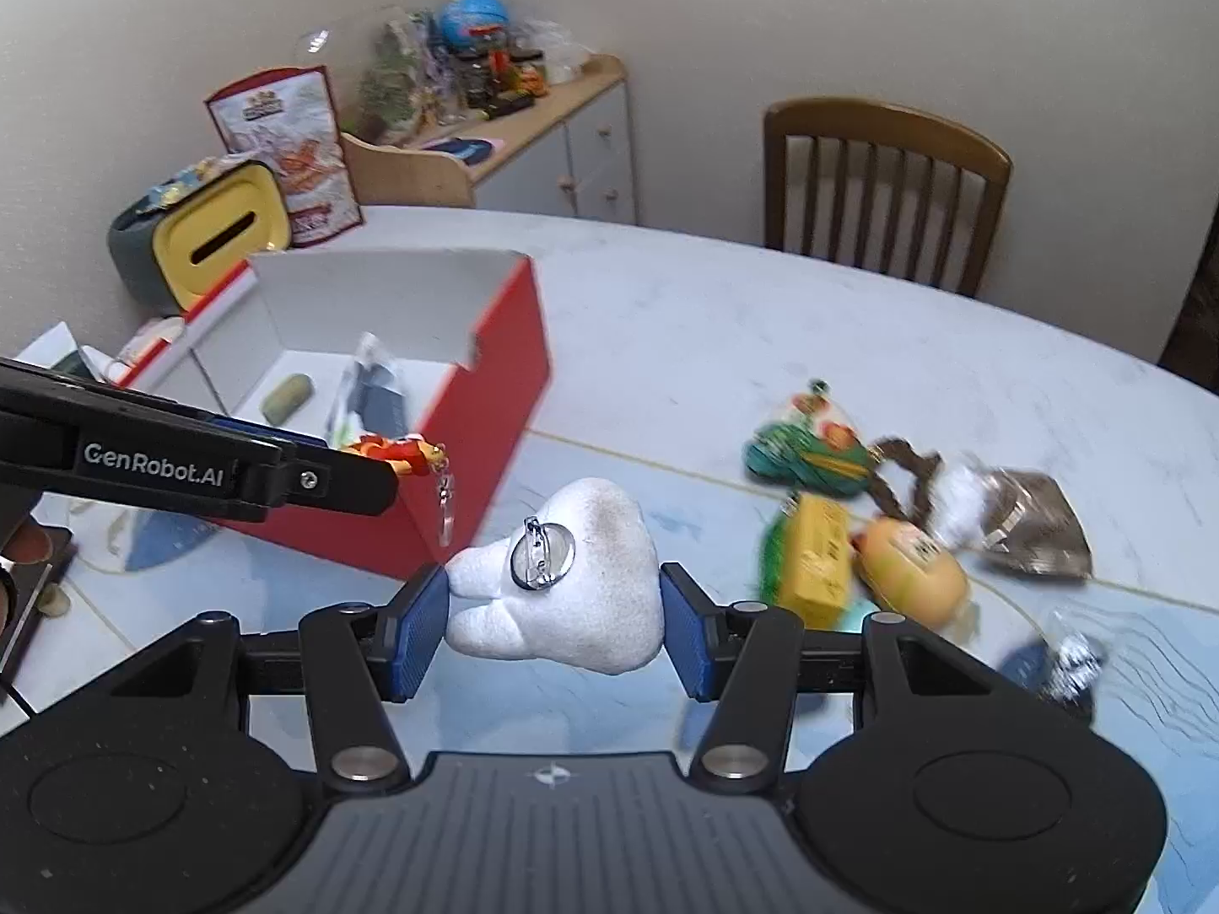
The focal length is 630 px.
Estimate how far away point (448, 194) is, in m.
0.759
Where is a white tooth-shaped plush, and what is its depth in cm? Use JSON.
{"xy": [574, 580], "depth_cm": 13.0}
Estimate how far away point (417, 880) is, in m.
0.041
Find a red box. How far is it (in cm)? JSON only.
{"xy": [498, 404], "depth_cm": 40.3}
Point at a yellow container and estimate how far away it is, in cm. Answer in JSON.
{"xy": [218, 231], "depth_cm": 61.3}
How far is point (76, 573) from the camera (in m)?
0.405
